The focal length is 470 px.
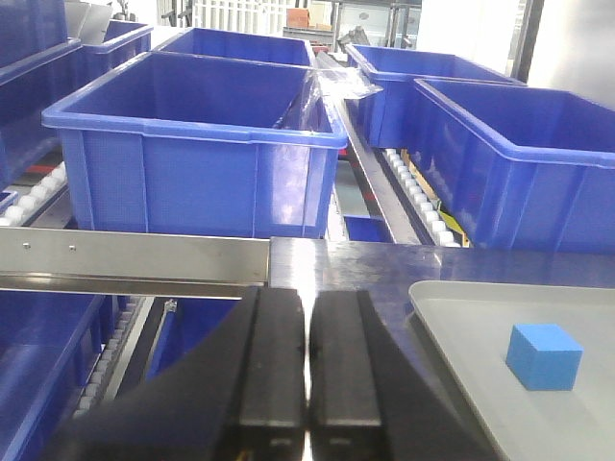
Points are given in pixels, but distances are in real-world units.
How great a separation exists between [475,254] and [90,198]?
478 millimetres

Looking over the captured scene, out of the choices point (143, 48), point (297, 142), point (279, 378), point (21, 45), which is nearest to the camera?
point (279, 378)

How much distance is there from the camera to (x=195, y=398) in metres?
0.072

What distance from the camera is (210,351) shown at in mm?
88

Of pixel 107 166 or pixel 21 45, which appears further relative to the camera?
pixel 21 45

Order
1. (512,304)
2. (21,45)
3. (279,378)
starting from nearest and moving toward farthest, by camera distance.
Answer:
(279,378) → (512,304) → (21,45)

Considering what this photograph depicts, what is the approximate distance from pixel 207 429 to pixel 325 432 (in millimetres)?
20

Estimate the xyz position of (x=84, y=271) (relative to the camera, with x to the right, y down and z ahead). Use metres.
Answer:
(-0.274, 0.080, 0.616)

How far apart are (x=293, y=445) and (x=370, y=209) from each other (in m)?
0.693

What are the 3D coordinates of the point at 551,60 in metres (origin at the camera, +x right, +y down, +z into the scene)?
(0.671, -0.396, 1.276)

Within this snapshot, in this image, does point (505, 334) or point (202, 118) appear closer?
point (505, 334)

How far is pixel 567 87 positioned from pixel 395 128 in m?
0.523

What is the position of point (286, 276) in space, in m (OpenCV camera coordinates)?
(-0.011, 0.070, 0.493)

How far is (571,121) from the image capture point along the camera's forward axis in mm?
973

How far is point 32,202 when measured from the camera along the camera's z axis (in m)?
0.709

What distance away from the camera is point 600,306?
0.475m

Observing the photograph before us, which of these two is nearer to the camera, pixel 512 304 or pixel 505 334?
pixel 505 334

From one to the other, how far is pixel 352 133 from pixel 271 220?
0.531 m

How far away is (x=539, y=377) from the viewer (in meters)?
0.340

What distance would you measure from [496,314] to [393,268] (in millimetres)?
121

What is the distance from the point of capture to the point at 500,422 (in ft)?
1.025

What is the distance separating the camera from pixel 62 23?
869 millimetres

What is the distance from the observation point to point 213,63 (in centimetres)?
95.5
